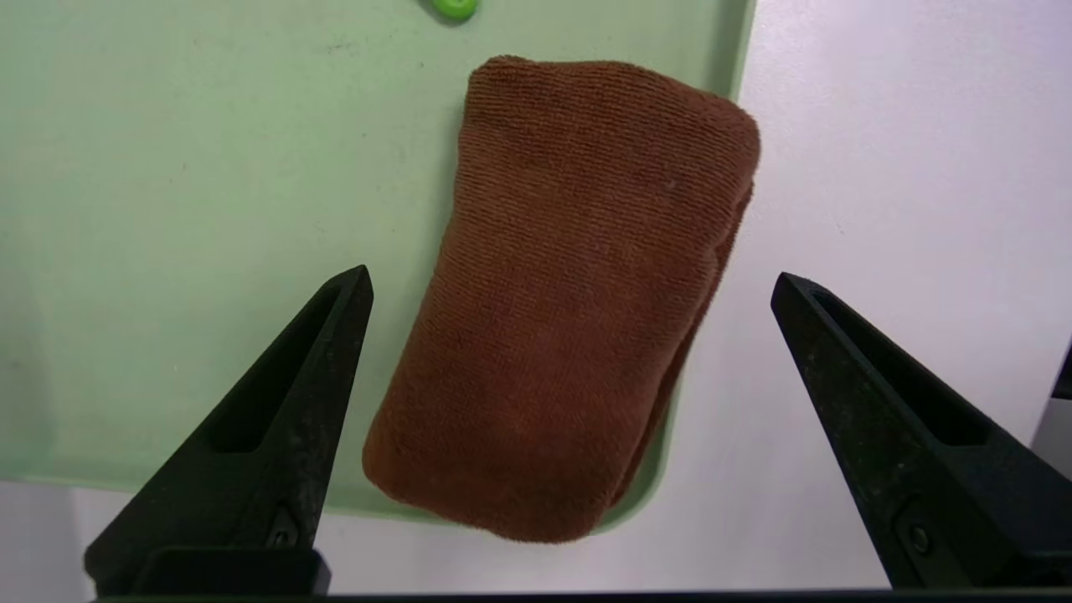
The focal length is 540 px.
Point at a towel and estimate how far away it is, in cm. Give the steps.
Location: (570, 292)
Endpoints: (496, 533), (631, 64)
Apparent span = √((631 − 496)² + (533 − 64)²) = 488 px
Actual span ≈ 12.5 cm
Distance = focal length × actual span / apparent span = 540 × 12.5 / 488 = 13.8 cm
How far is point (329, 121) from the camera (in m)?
0.17
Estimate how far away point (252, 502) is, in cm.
6.7
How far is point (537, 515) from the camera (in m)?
0.14
